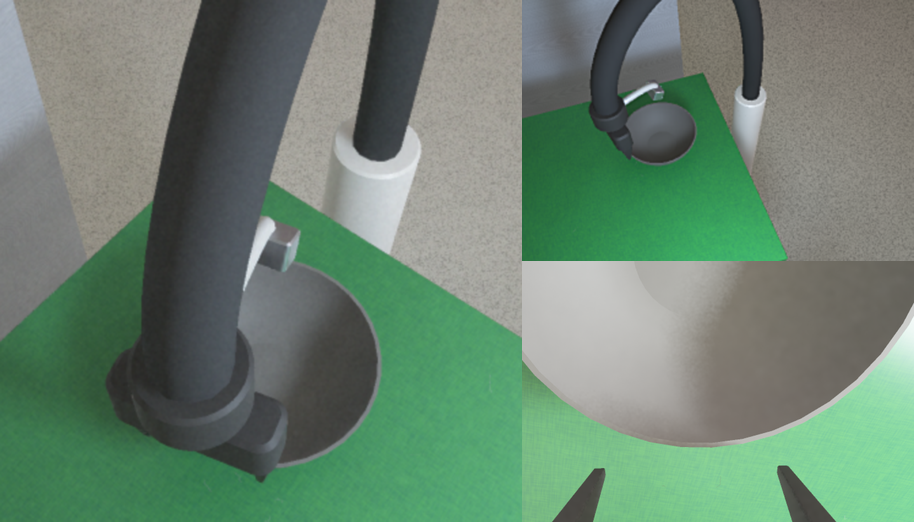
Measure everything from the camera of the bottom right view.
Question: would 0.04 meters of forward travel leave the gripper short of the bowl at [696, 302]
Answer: Yep

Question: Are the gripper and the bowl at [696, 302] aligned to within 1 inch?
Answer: Nope

